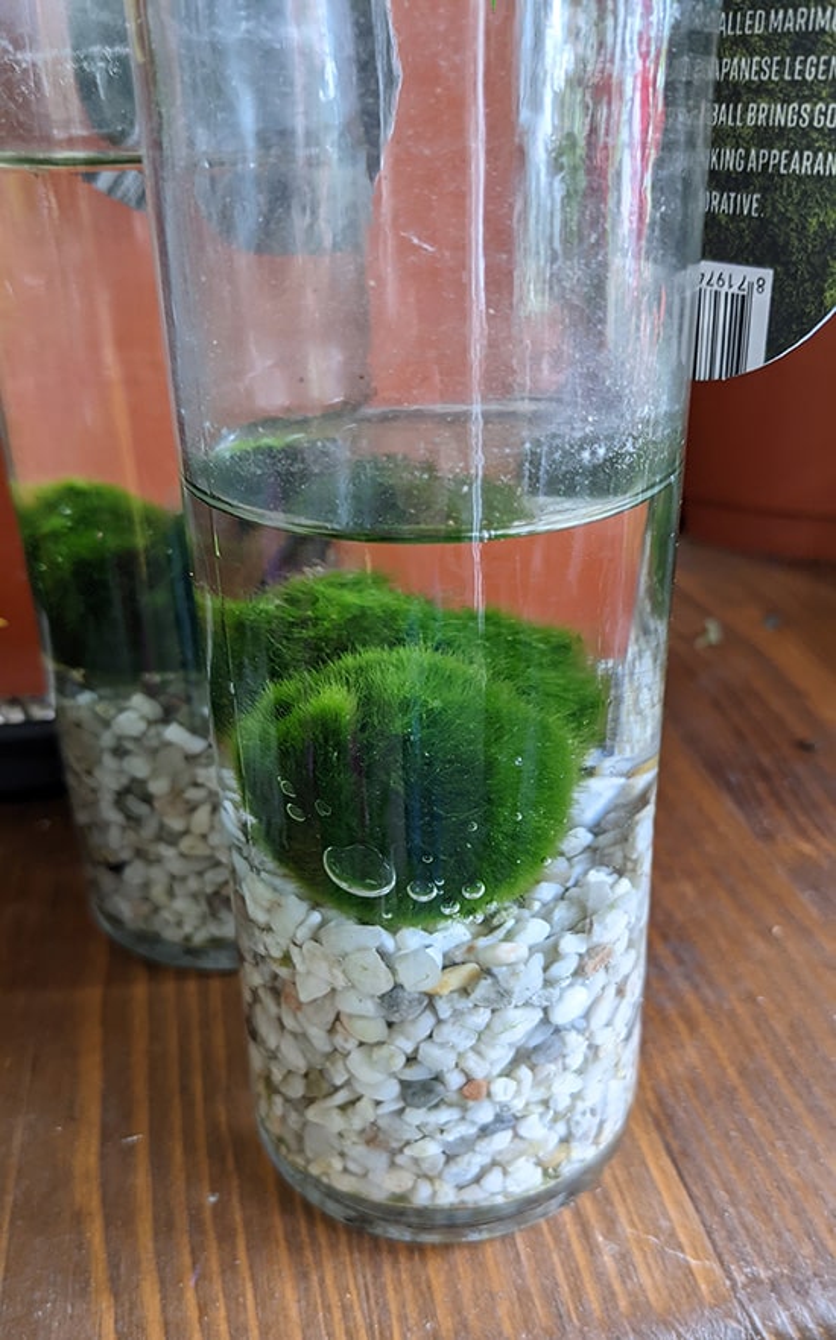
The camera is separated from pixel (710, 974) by 37.2 cm.
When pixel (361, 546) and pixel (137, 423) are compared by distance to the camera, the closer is pixel (361, 546).
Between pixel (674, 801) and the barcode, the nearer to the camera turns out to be the barcode.
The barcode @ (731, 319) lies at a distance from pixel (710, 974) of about 13.0 cm.
